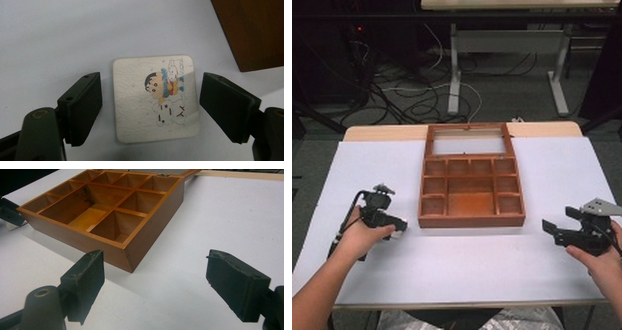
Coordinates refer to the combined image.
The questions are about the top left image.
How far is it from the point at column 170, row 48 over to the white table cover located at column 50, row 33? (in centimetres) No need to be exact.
about 9 centimeters
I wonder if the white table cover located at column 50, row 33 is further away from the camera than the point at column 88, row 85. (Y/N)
Y
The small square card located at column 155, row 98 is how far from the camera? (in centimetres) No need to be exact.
about 10 centimeters
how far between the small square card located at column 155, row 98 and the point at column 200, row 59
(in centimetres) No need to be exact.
about 5 centimeters
